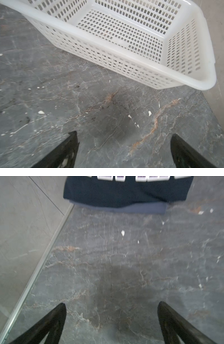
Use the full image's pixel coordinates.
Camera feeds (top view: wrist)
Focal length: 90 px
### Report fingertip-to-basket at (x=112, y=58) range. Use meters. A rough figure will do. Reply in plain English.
The distance separating the basket at (x=112, y=58) from the fingertips is 0.11 meters.

